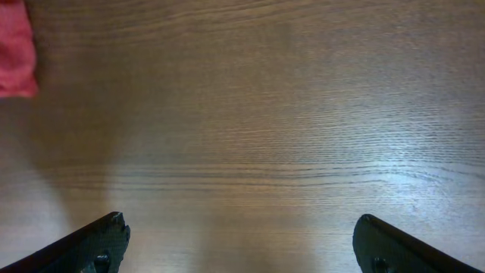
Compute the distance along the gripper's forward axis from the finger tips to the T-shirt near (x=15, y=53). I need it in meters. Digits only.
0.181
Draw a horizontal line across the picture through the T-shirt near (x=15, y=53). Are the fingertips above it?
no
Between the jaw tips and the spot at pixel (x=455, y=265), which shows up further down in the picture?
the spot at pixel (x=455, y=265)
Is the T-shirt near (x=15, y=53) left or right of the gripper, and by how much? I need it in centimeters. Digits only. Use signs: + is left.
22.4
